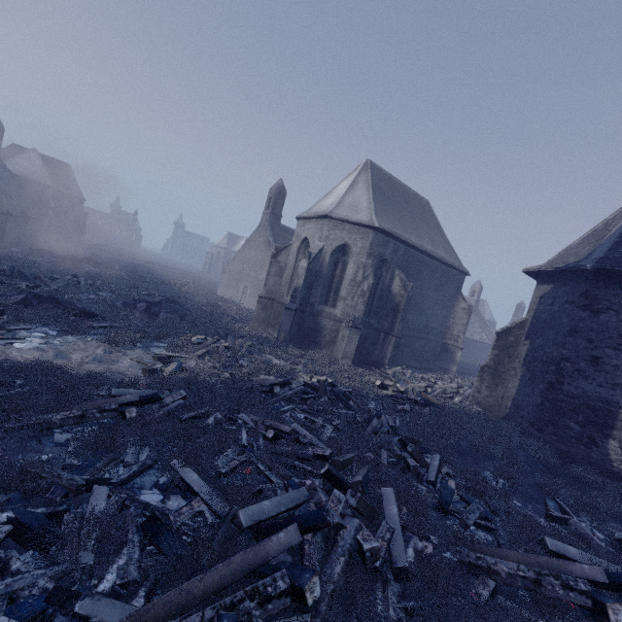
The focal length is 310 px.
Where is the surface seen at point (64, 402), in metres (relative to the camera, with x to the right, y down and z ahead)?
(-4.28, 1.60, 5.41)

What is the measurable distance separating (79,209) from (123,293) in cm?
4429

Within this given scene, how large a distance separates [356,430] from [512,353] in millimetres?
10992

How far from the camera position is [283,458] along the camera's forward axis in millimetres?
5934

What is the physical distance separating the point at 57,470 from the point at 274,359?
9.59 meters

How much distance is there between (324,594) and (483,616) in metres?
2.08

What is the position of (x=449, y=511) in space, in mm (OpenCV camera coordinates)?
(2705, 3920, 6074)

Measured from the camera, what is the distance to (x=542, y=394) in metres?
12.4

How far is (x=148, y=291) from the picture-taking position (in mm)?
23422

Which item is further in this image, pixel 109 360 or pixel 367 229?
pixel 367 229

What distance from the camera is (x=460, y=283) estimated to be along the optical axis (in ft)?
73.6

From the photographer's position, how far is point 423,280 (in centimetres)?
2000

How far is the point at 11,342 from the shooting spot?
8281 mm

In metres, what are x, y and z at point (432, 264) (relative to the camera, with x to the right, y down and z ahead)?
(7.92, -3.00, 20.20)

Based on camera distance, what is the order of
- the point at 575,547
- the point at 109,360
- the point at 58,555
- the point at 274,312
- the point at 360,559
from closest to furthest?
the point at 58,555, the point at 360,559, the point at 575,547, the point at 109,360, the point at 274,312

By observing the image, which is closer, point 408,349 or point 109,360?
point 109,360

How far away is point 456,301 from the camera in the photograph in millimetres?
22484

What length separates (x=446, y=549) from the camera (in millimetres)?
4883

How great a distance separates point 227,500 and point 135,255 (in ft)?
264

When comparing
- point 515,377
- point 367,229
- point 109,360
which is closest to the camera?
point 109,360

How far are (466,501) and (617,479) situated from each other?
25.4 ft

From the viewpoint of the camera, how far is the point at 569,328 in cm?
1198

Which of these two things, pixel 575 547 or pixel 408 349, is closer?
pixel 575 547
